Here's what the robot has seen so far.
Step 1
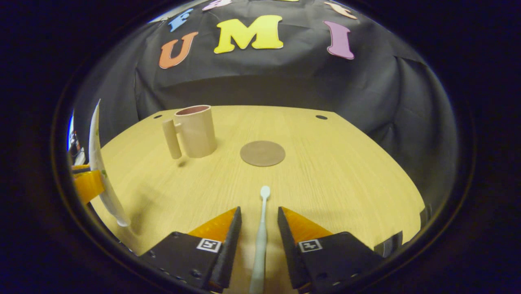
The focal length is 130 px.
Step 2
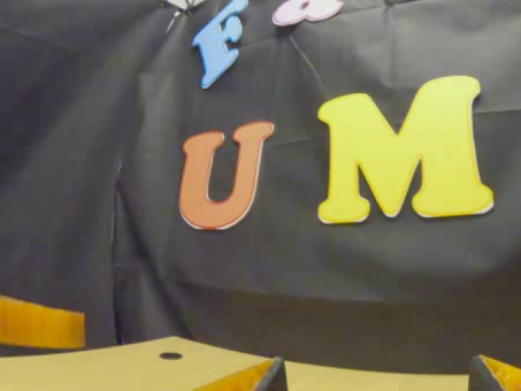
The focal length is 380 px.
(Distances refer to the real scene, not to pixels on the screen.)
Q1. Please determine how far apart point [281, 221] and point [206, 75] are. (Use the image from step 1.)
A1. around 0.768 m

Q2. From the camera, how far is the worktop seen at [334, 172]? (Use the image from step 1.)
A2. around 0.203 m

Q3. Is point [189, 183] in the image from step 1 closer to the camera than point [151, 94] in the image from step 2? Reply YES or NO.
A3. YES

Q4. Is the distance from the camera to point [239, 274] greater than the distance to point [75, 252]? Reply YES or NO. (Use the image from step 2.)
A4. NO

